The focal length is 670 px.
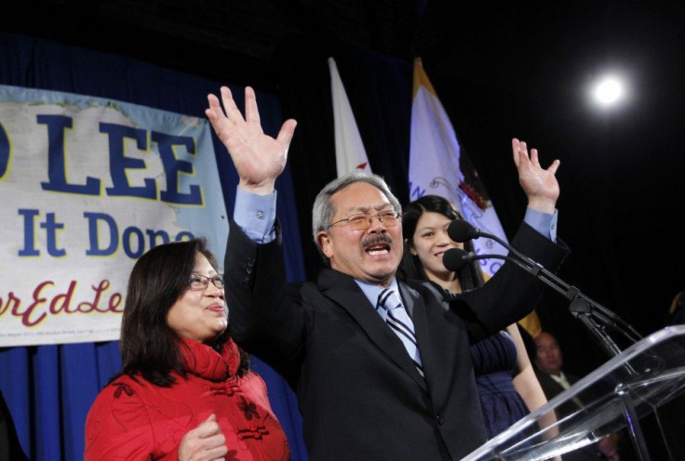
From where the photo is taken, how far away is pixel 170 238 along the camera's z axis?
3.03 meters

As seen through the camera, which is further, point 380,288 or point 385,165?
point 385,165

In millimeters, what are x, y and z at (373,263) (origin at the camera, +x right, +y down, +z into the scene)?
(75, 80, 1605)

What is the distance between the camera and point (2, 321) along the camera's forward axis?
2.47 metres

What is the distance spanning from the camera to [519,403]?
83.5 inches

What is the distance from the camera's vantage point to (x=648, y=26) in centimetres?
497

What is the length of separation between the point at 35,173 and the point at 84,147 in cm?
26

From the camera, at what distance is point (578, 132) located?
550 cm

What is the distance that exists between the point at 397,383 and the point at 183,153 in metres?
2.18

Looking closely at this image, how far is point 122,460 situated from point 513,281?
39.7 inches

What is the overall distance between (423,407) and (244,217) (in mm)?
541

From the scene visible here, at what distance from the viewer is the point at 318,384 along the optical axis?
1.41 meters

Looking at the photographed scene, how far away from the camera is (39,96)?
2.86 m

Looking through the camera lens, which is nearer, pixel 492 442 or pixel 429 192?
pixel 492 442

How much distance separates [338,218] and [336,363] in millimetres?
409

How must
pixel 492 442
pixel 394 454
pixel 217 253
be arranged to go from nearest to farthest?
1. pixel 492 442
2. pixel 394 454
3. pixel 217 253

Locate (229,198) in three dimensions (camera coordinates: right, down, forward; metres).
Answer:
(-0.58, -0.17, 3.45)

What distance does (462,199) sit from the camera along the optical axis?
385 cm

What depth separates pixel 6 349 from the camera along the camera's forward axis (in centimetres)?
250

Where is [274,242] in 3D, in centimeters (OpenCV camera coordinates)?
(-13, 2, 131)

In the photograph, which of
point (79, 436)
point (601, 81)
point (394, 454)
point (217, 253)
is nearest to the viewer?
point (394, 454)

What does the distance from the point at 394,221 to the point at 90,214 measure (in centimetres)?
165

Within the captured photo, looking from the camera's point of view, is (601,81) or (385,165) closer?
(385,165)
